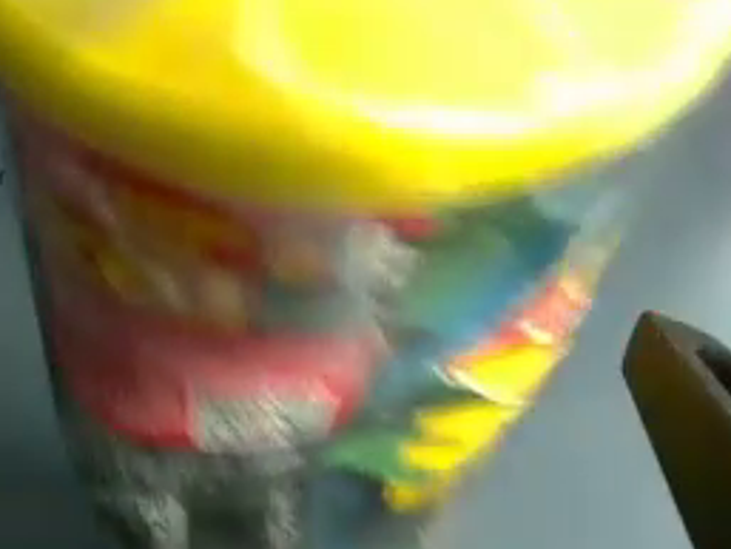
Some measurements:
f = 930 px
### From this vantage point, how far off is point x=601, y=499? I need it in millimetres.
about 279 millimetres

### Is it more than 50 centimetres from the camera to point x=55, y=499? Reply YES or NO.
NO

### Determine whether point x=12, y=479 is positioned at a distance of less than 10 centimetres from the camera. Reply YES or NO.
NO

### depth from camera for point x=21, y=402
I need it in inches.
about 10.8 inches

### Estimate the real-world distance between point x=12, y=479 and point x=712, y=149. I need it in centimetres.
about 28.2 centimetres

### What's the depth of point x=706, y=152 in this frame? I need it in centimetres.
about 38.2 centimetres

